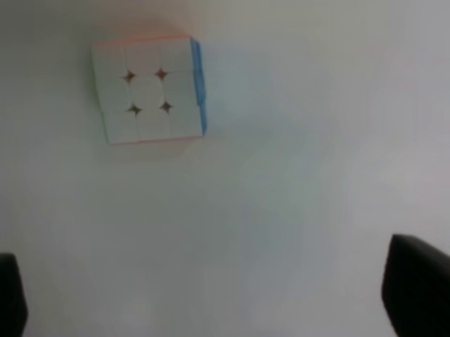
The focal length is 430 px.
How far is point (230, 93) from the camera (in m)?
0.291
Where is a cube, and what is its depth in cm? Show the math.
Location: (149, 80)
Edge pixels: (145, 39), (155, 140)
Span in pixels = sqrt((155 - 145)^2 + (140 - 39)^2) = 101 px
True span ≈ 5.6 cm
Distance = focal length * true span / span in pixels = 430 * 5.6 / 101 = 23.8 cm
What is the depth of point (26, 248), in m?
0.317
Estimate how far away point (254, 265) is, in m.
0.319
